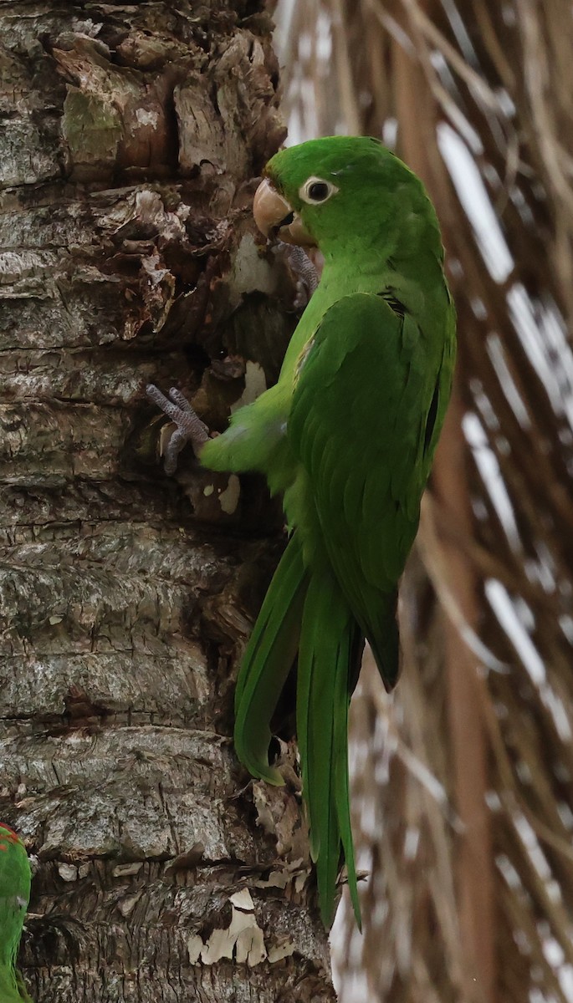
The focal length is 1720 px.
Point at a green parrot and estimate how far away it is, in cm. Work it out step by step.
Position in the image: (340, 455)
Edge pixels: (322, 913), (365, 136)
Span in the image = sqrt((365 - 322)^2 + (913 - 136)^2) = 778 px
Physical span ≈ 29.0 cm
Distance = focal length * physical span / span in the image = 1720 * 29.0 / 778 = 64.1 cm
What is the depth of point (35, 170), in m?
0.595
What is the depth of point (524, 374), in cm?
81.9
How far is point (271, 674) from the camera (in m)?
0.612
